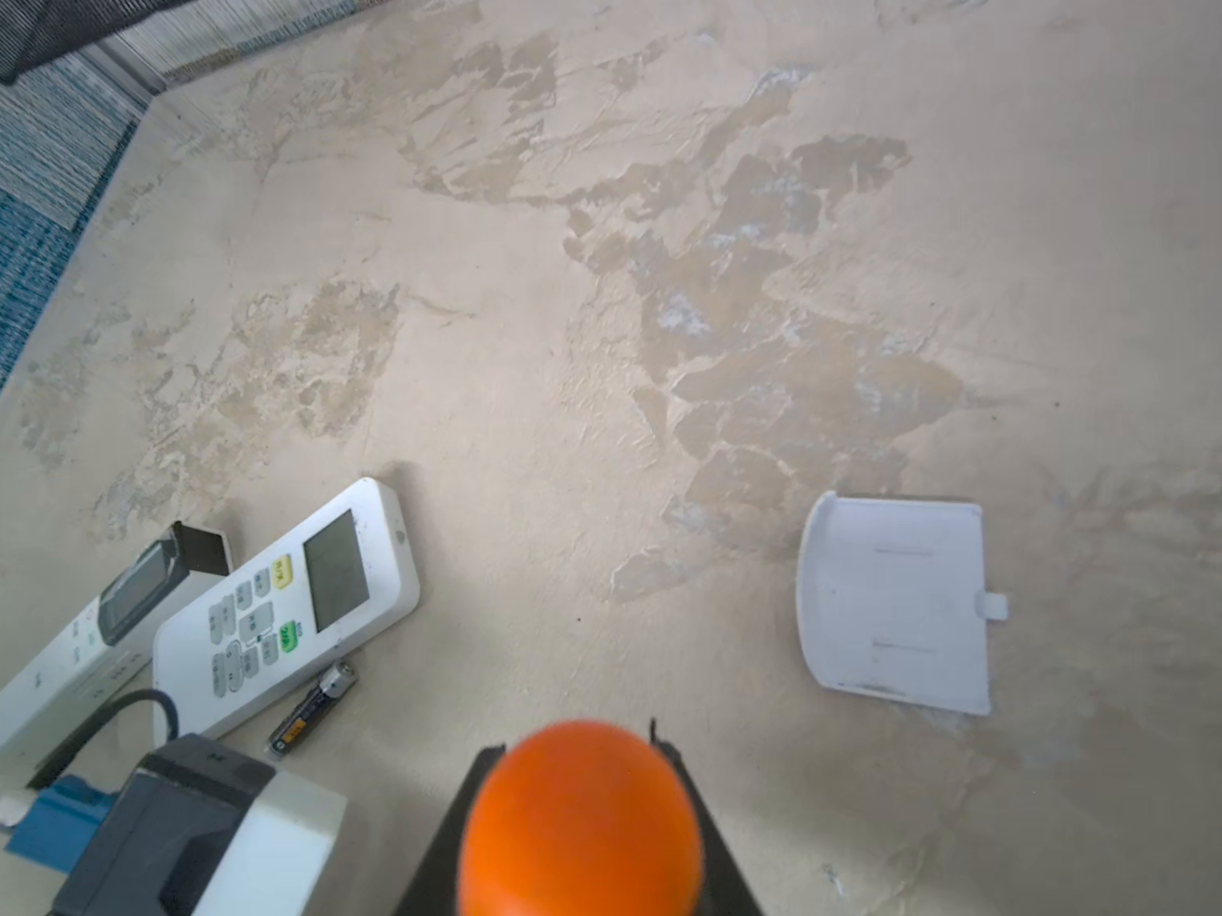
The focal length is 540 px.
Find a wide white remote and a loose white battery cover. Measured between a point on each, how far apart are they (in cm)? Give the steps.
Wide white remote: at (289, 608), depth ~ 21.3 cm
Loose white battery cover: at (897, 604), depth ~ 14.1 cm
Difference across the image ~ 19.7 cm
Depth difference = 21.3 - 14.1 = 7.2 cm
Total distance = sqrt(difference across the image**2 + depth difference**2) = sqrt(19.7**2 + 7.2**2) = 21.0 cm
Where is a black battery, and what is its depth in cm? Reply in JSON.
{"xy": [313, 708], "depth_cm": 20.3}
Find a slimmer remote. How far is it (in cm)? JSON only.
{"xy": [80, 658], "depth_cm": 24.3}
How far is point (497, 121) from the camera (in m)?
0.281
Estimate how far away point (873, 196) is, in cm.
18.3
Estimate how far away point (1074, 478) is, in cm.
13.7
